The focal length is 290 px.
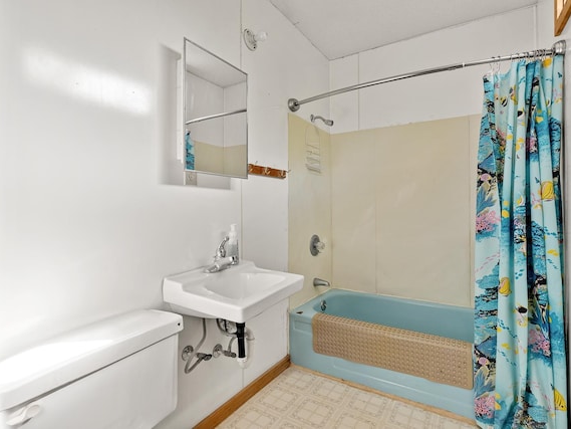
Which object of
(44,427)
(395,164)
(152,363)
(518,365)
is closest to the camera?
(44,427)

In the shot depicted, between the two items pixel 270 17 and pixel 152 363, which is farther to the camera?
pixel 270 17

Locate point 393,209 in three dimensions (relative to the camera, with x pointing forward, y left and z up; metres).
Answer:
(2.42, -0.92, 0.04)

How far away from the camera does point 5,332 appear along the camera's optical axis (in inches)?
33.3

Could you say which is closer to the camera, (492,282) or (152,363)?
(152,363)

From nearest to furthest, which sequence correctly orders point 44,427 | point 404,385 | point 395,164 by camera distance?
1. point 44,427
2. point 404,385
3. point 395,164

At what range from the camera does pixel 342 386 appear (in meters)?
1.83

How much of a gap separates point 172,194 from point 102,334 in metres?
0.61

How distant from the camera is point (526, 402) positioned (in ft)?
4.36

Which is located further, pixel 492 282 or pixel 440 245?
pixel 440 245

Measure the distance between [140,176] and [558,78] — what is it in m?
1.89

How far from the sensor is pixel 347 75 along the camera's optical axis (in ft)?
8.67

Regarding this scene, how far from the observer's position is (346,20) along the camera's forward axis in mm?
2136

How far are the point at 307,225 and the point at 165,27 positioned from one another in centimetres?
157

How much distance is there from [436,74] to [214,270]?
2240 millimetres

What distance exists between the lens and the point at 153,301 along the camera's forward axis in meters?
1.24

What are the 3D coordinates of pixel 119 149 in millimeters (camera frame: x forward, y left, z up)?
(1131, 634, 251)

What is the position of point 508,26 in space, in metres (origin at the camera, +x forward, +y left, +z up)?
(2.02, -1.60, 1.35)

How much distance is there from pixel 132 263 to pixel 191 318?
16.1 inches

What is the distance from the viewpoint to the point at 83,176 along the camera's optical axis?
1.03 metres

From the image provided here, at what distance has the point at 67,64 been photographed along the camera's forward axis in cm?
98

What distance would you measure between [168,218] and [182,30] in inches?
34.7

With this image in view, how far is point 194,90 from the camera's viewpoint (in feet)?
4.56
